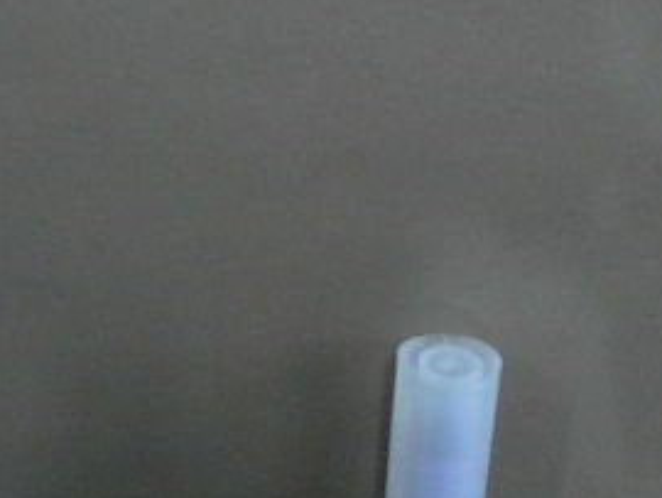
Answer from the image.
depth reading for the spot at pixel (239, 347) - 0.175m
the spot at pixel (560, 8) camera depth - 0.151m
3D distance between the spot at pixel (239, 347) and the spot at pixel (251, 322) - 0.005m
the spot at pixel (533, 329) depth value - 0.171m
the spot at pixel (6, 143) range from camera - 0.164m
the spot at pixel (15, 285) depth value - 0.173m
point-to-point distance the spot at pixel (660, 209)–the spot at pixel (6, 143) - 0.095m
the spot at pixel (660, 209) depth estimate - 0.162m
